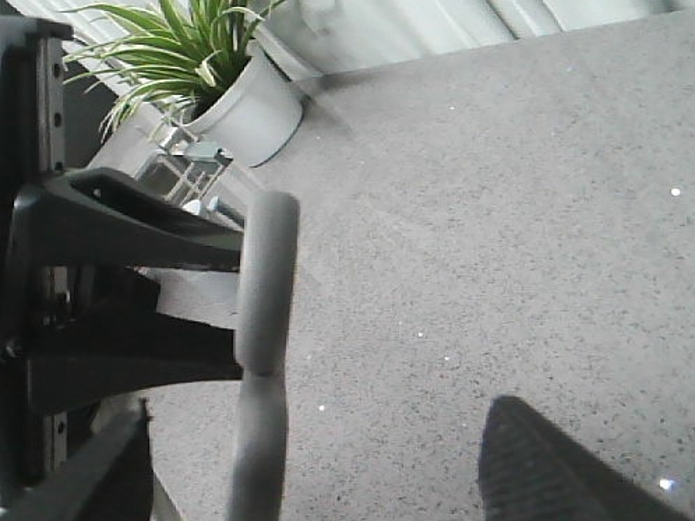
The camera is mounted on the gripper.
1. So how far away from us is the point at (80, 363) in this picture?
226 millimetres.
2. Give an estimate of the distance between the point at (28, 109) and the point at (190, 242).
63 millimetres.
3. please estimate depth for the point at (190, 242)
225 millimetres.
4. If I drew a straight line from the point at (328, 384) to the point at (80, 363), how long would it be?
433 millimetres.
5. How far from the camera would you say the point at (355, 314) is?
688 millimetres.
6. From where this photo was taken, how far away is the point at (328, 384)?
644 millimetres.
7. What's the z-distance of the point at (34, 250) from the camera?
210 millimetres.
